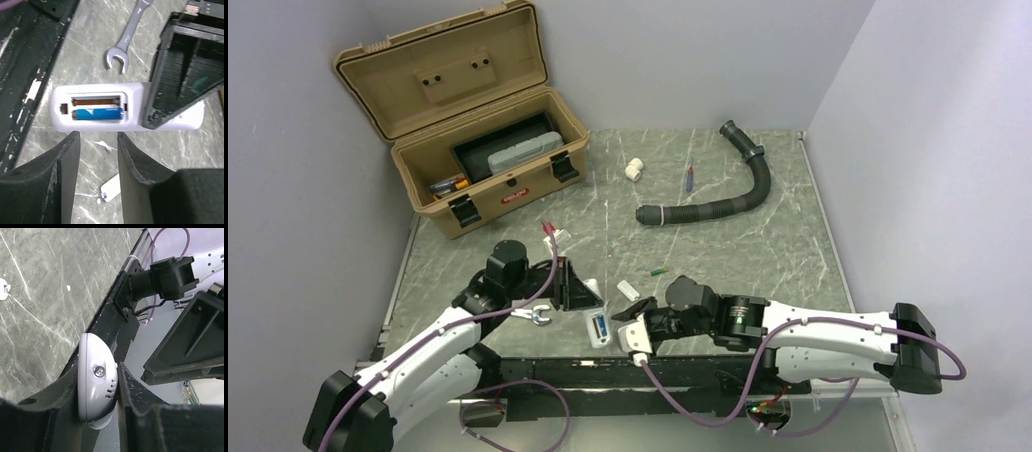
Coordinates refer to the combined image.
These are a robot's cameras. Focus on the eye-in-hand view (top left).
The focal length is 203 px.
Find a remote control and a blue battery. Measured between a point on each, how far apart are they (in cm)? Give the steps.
Remote control: pixel (135, 107), depth ≈ 17.8 cm
Blue battery: pixel (99, 114), depth ≈ 18.1 cm
Offset in the image plane ≈ 3.2 cm
Depth offset = 18.1 - 17.8 = 0.3 cm
Straight-line distance = sqrt(offset in the image plane^2 + depth offset^2) = sqrt(3.2^2 + 0.3^2) = 3.2 cm
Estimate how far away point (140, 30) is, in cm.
41.3
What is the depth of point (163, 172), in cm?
7.4
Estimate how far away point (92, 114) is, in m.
0.182
